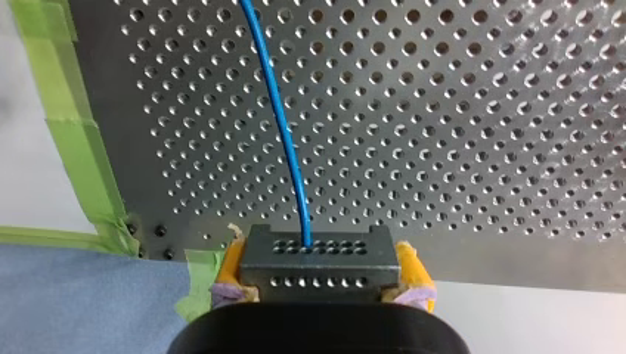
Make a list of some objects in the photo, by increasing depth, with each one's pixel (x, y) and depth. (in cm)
green tape: [47, 33]; 31.2 cm
perforated metal sheet: [487, 137]; 31.9 cm
green tape: [204, 266]; 43.9 cm
green tape: [8, 235]; 46.0 cm
blue fabric: [67, 301]; 53.3 cm

